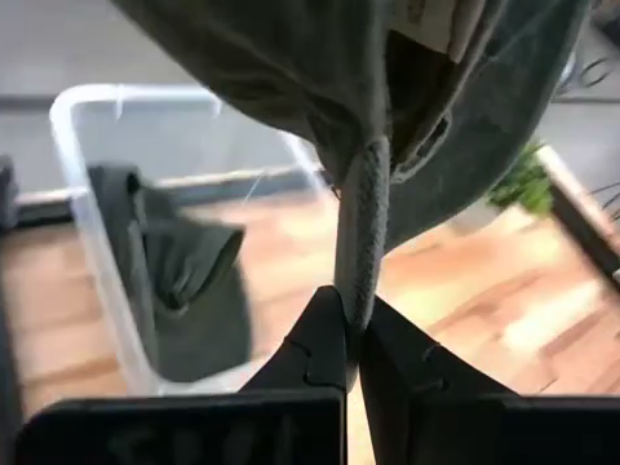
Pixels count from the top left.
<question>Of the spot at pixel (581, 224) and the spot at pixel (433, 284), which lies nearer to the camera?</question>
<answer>the spot at pixel (433, 284)</answer>
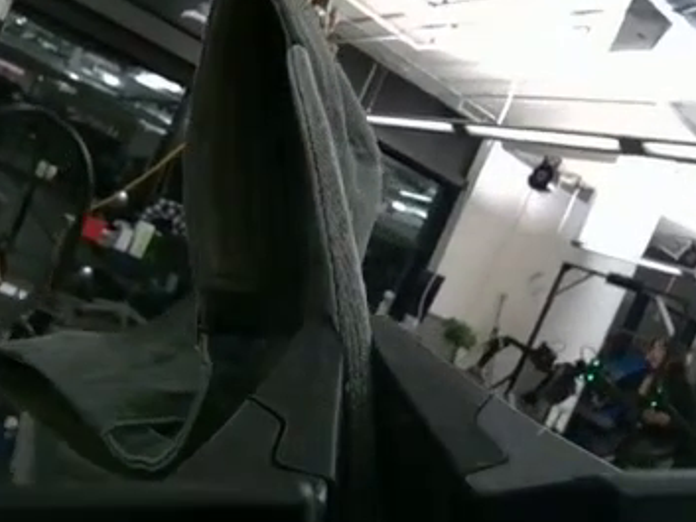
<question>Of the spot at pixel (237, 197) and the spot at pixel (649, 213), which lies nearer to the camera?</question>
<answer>the spot at pixel (237, 197)</answer>
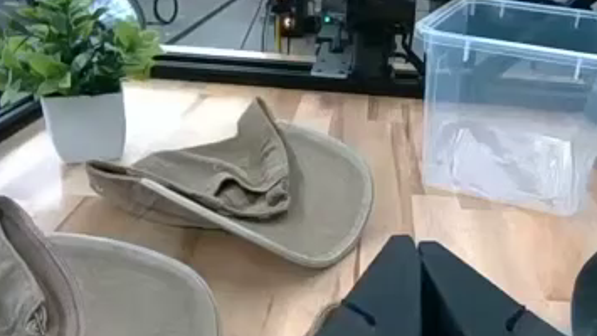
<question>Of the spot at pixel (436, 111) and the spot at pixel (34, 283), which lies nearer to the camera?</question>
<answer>the spot at pixel (34, 283)</answer>
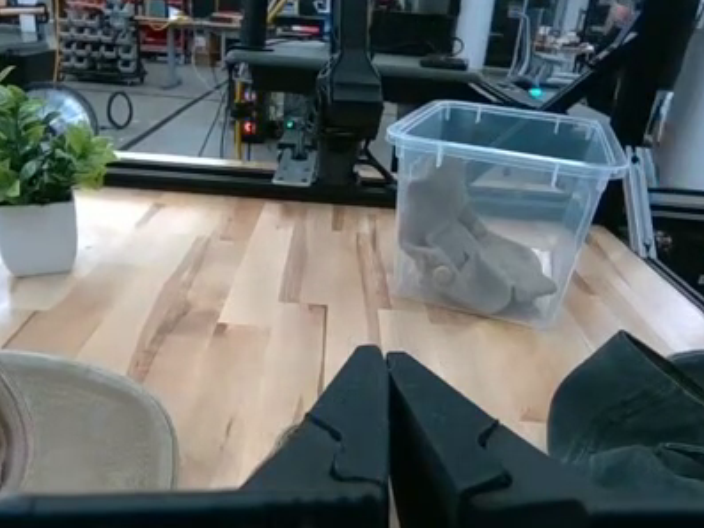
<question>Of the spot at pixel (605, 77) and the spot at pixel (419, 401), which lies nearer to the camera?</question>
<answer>the spot at pixel (419, 401)</answer>
